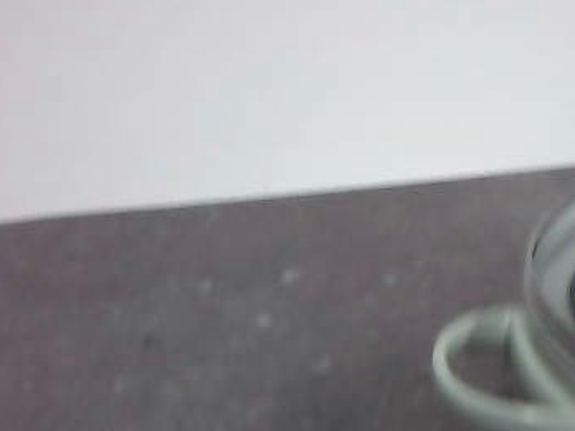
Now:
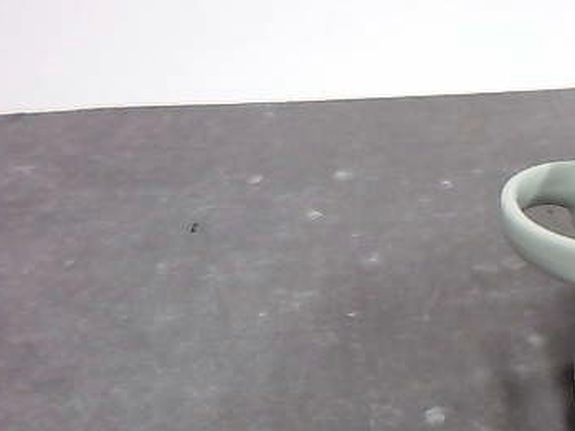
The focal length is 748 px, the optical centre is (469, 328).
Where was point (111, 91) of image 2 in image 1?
[58, 198]
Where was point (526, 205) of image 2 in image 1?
[455, 356]
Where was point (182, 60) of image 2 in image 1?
[128, 165]
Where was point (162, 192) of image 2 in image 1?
[115, 304]
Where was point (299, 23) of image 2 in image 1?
[241, 127]
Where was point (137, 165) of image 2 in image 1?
[89, 276]
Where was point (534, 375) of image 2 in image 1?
out of view
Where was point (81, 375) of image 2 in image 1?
out of view
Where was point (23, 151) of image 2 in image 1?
out of view
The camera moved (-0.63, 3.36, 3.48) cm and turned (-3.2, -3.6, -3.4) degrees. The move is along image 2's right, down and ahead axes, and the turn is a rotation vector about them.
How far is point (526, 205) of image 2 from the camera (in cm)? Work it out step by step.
In image 1: (455, 356)
Lens distortion: small
Corrected for the turn = (455, 356) rotated by (3.2, 3.6, 3.4) degrees = (502, 315)
Shift in y = 315 - 205 = 110 px
Pixels from centre = 315 - 328 = -13 px
Depth = (focal length * move down - pixels from centre * move ahead) / shift = (748 * 3.36 - (-13) * 3.48) / 110 = (2513.28 - (-45.24)) / 110 = 2558.52 / 110 = 23.3 cm
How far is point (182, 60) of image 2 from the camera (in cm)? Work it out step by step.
In image 1: (128, 165)
Lens distortion: small
Corrected for the turn = (128, 165) rotated by (3.2, 3.6, 3.4) degrees = (190, 107)
Shift in y = 107 - 60 = 47 px
Pixels from centre = 107 - 328 = -221 px
Depth = (focal length * move down - pixels from centre * move ahead) / shift = (748 * 3.36 - (-221) * 3.48) / 47 = (2513.28 - (-769.08)) / 47 = 3282.36 / 47 = 69.8 cm
